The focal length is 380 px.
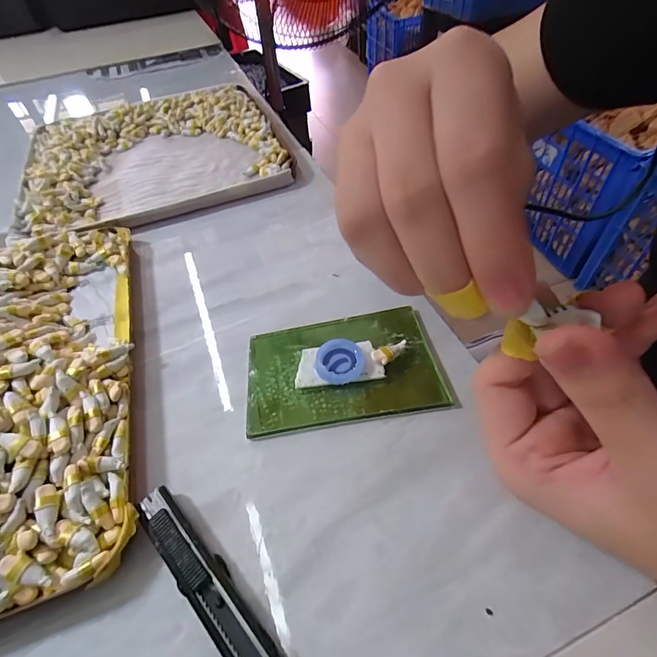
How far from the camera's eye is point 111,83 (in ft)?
1.848

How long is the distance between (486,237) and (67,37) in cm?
94.1

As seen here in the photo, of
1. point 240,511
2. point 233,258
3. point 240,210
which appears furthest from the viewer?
point 240,210

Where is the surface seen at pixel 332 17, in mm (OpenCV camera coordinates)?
(7, -555, 685)

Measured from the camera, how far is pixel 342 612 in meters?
0.148

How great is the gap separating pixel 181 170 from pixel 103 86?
1.145 ft

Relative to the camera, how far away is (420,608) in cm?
14.7

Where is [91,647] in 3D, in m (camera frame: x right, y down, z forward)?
(-0.090, 0.121, 0.146)

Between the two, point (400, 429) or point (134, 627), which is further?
point (400, 429)

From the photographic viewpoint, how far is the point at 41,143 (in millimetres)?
391

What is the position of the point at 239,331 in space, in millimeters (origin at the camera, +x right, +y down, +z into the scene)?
(-56, 2, 242)

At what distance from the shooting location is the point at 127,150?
400 millimetres

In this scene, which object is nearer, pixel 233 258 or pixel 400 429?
pixel 400 429

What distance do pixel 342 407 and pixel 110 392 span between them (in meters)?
0.120

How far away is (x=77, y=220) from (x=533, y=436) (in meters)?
0.354

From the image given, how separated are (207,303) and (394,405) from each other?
0.465 ft

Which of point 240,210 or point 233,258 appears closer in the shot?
point 233,258

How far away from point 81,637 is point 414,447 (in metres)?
0.155

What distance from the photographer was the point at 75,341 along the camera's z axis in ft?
0.763

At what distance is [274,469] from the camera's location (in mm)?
186

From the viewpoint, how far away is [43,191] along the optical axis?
330mm

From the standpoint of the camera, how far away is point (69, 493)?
6.46 inches

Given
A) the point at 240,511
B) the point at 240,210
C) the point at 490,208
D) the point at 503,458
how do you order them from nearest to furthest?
the point at 490,208 < the point at 503,458 < the point at 240,511 < the point at 240,210
